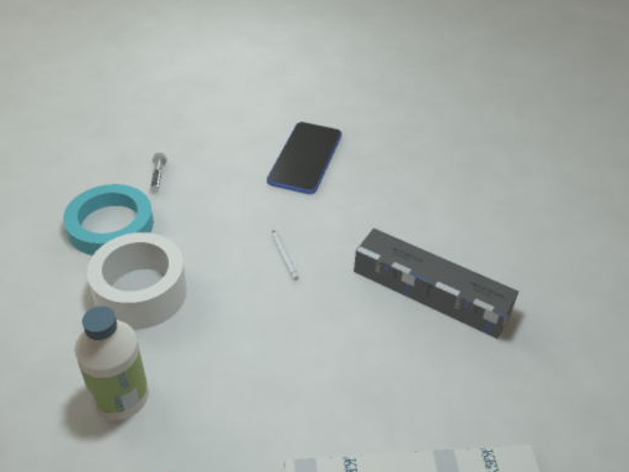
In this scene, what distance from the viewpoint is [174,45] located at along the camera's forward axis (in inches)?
48.87

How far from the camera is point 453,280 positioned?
2.682 ft

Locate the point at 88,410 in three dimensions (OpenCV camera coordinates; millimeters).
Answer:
(-233, 179, 729)

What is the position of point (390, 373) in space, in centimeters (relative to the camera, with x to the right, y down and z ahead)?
(8.3, 14.9, 77.4)

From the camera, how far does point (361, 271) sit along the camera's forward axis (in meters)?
0.87

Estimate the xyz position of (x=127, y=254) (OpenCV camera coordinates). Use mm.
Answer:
(-224, 21, 840)

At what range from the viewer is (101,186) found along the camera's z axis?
36.80 inches

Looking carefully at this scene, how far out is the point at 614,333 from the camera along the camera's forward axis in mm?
823

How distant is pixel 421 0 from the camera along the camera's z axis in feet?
4.56

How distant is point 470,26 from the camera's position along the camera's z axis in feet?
4.34

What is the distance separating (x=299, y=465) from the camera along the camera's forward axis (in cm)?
68.4

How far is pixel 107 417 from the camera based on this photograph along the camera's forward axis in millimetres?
720
